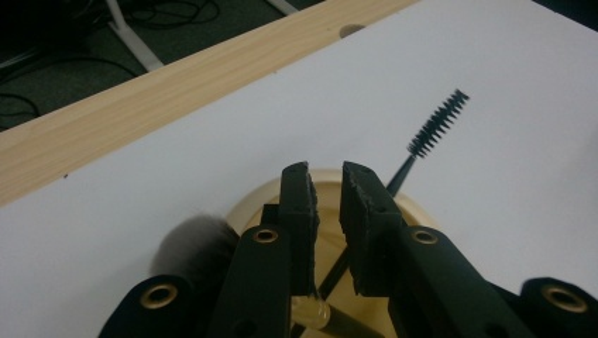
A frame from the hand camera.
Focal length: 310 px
- Can you tell how far pixel column 439, row 104 is from the camera?
- 30.5 cm
- please estimate depth for pixel column 28, row 45
- 128.8 cm
- Estimate depth: pixel column 41, row 145.
- 26.7 cm
- Estimate the distance that separates pixel column 439, row 104 and pixel column 153, row 35.
- 147.0 cm
- how about pixel column 153, row 35, is it farther than 110 cm from the camera
- yes
